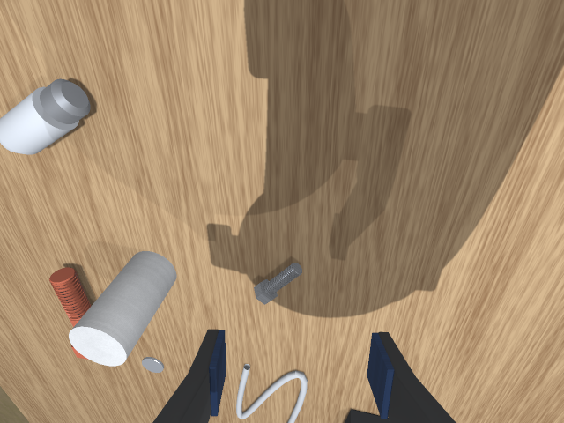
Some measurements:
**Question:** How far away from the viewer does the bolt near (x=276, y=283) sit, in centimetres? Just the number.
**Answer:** 20.2

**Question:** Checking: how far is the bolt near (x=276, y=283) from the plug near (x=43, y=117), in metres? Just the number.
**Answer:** 0.143

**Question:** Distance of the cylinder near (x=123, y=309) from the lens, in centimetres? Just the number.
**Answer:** 18.3

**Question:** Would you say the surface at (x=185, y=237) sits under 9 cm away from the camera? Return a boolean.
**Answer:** False

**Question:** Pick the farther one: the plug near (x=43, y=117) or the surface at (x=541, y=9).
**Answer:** plug near (x=43, y=117)

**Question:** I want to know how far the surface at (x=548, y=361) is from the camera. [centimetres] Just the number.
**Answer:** 20.9

